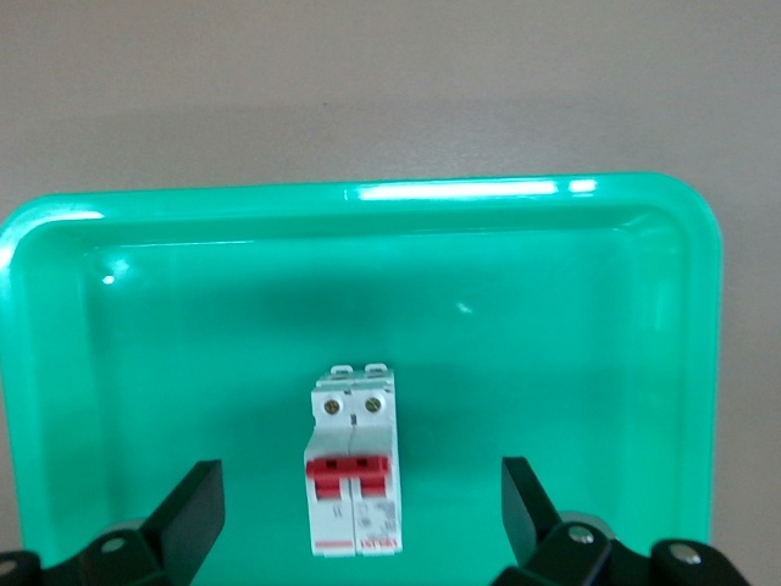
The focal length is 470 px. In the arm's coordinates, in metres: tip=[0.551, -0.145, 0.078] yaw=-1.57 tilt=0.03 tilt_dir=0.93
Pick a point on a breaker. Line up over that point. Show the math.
Breaker: pixel (353, 471)
Spot straight below the gripper: (368, 430)
Offset right in the image ≈ -0.005 m
Offset up in the image ≈ -0.011 m
Image right, in the arm's axes = (cos(yaw), sin(yaw)) = (cos(-1.57), sin(-1.57)) = (0.001, -1.000)
Image up, in the arm's axes = (-sin(yaw), cos(yaw)) = (1.000, 0.001)
Move = offset right × image right + offset up × image up = -0.005 × (0.001, -1.000) + (-0.011) × (1.000, 0.001) = (-0.011, 0.005) m
Target = tip + move = (0.551, -0.145) + (-0.011, 0.005) = (0.540, -0.140) m
Length of the move = √((-0.011)² + 0.005²) = 0.012 m
Lined up already (within 0.02 m)? 0.012 < 0.02, so yes
